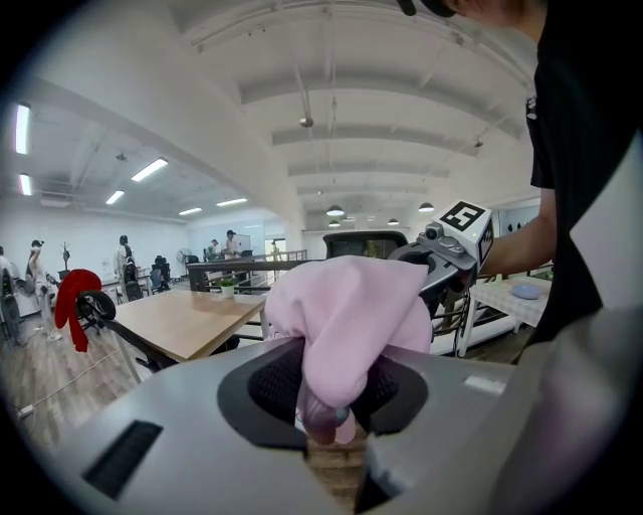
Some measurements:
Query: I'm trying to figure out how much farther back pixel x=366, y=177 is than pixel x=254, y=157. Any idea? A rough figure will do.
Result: 221 centimeters
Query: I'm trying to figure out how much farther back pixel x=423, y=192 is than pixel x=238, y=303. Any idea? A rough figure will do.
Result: 429 centimeters
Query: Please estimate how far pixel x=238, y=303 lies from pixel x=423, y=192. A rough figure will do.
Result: 717 centimeters
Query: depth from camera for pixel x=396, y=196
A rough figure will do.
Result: 581 centimeters
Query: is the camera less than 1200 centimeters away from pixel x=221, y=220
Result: Yes
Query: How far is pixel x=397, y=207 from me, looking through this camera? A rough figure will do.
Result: 620 centimeters
